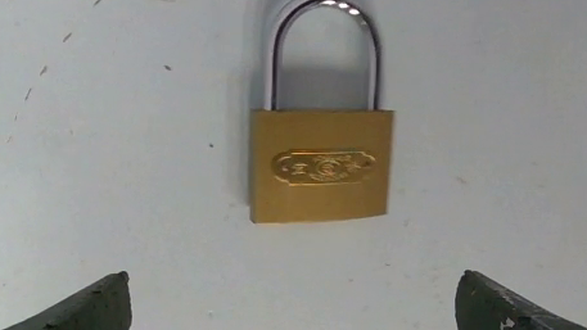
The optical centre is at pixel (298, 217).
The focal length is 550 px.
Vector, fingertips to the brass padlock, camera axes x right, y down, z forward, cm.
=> (1.2, -4.9, 9.4)
